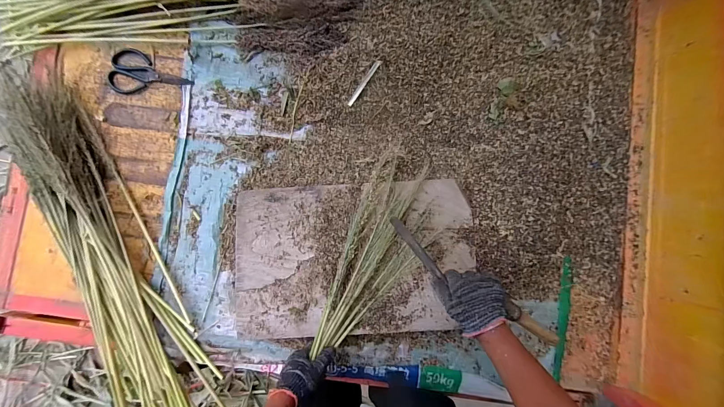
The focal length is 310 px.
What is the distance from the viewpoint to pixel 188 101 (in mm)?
719

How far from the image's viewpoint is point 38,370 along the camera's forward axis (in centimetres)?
122.2

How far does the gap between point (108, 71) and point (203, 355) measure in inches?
27.21

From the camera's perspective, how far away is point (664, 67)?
2.070 ft

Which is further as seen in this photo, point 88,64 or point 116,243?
point 88,64

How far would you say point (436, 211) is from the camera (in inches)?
24.97

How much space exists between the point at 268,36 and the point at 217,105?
7.83 inches

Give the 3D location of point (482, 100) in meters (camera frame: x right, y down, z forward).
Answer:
(0.259, -0.221, 0.667)

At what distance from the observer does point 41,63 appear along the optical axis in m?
0.732

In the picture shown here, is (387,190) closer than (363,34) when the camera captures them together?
Yes

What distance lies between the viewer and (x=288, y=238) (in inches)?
25.10

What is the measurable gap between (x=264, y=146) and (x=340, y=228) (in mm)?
260

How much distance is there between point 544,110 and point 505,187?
19.9 centimetres

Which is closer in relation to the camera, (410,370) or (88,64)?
(410,370)

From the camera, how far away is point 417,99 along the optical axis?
682 mm

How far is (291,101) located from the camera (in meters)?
0.702

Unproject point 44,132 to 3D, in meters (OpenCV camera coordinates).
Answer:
(-0.642, -0.144, 0.627)

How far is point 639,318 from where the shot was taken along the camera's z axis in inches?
23.94

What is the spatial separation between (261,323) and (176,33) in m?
0.707

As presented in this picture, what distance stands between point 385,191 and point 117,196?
0.597 m

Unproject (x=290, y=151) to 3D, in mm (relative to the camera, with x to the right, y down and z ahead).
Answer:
(-161, -116, 694)
